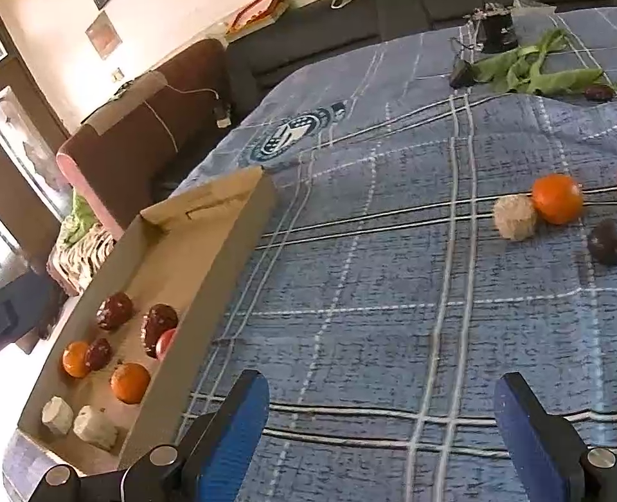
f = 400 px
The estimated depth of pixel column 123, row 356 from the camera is 31cm.
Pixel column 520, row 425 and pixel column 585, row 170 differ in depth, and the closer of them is pixel column 520, row 425.
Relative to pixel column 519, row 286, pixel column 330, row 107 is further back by 32cm.
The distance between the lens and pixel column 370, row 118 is 41cm.
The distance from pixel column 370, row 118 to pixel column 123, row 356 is 34cm.
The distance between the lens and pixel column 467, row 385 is 16cm.
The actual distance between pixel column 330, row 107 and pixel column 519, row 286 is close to 40cm.
